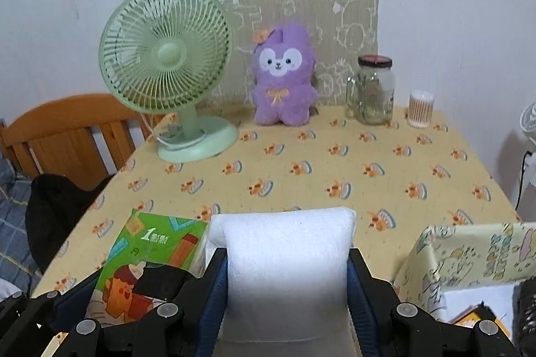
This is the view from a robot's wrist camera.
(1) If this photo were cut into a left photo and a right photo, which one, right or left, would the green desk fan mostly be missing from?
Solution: Right
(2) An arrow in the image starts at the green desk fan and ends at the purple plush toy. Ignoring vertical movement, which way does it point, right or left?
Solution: Right
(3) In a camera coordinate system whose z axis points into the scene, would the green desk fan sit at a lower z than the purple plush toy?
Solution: Yes
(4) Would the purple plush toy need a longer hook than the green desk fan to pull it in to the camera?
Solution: Yes
